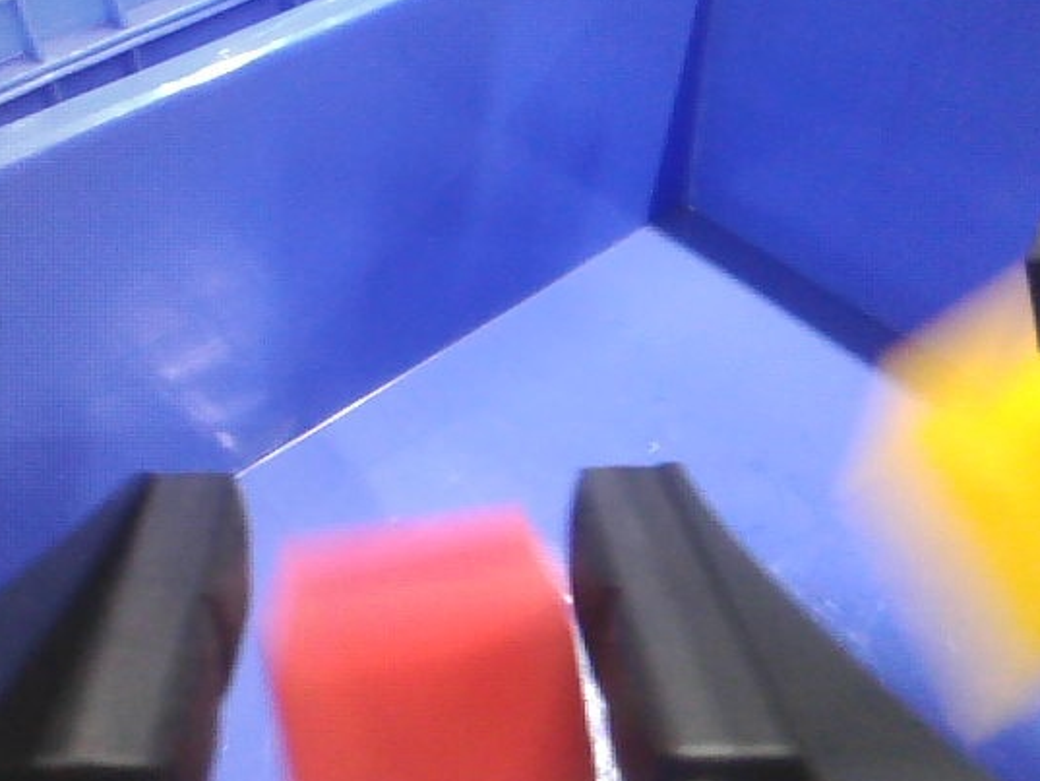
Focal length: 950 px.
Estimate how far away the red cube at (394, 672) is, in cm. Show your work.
True size ≈ 3.3 cm
Opposite edges: (274, 689), (573, 647)
Apparent size = √((573 - 274)² + (689 - 647)²) = 302 px
Distance from the camera = focal length × true size / apparent size = 950 × 3.3 / 302 = 10.4 cm
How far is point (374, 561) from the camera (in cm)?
11.1
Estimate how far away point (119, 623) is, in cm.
8.4
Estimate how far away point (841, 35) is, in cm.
36.0
